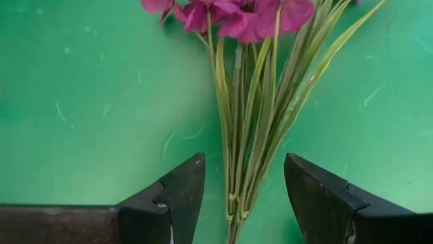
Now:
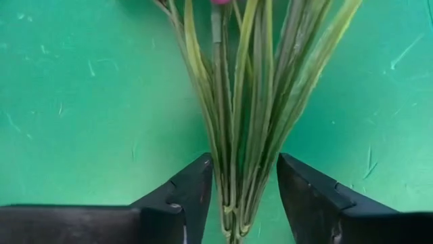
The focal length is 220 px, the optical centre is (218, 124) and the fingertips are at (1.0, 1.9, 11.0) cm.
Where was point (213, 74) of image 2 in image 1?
[232, 90]
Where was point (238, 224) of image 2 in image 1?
[239, 210]
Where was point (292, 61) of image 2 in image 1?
[291, 86]
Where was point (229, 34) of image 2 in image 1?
[247, 64]
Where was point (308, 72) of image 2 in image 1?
[301, 95]
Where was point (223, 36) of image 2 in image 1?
[243, 64]
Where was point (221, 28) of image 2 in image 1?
[242, 59]
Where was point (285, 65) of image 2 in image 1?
[285, 88]
